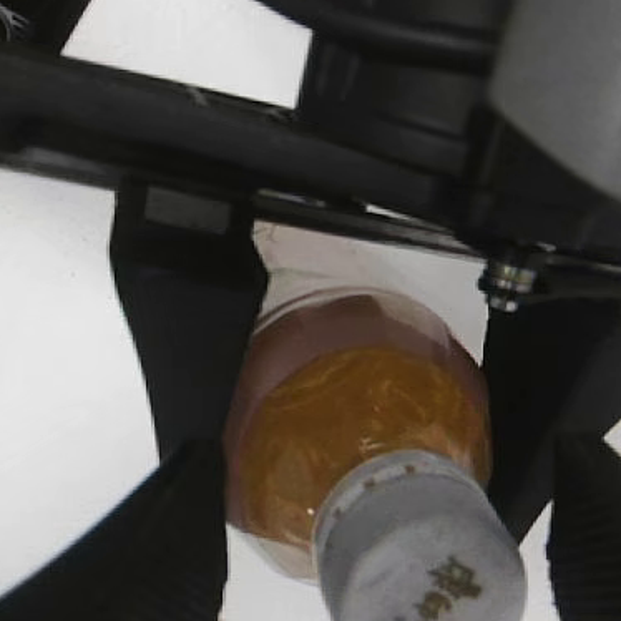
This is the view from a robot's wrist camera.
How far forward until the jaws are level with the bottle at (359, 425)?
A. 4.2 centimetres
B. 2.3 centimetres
B

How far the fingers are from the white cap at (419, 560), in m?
0.012 metres

